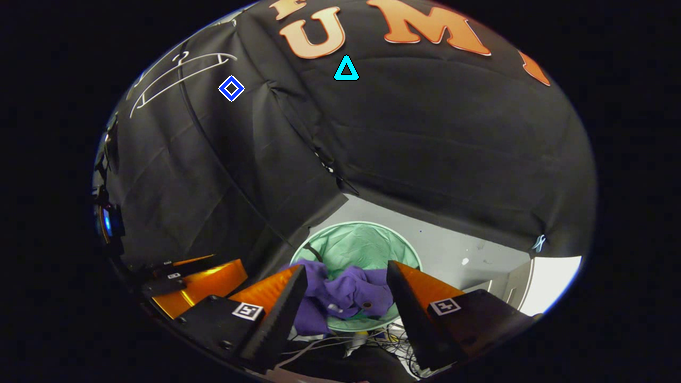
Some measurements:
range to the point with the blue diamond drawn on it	52.8 cm
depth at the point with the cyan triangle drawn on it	48.2 cm
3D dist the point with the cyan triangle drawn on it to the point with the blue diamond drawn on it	55.3 cm
